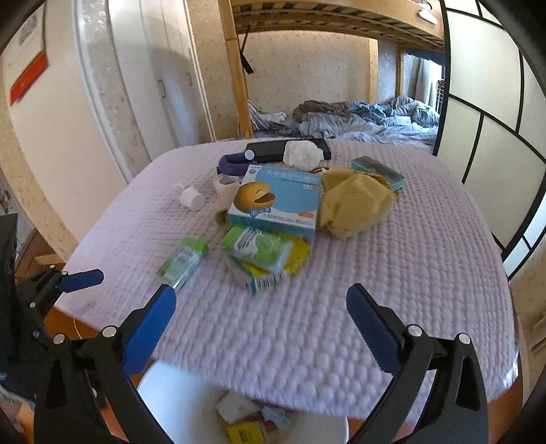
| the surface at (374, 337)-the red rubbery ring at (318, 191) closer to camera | no red rubbery ring in view |
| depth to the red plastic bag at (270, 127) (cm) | not in this picture |
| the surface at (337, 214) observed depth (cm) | 19 |
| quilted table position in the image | (410, 273) |
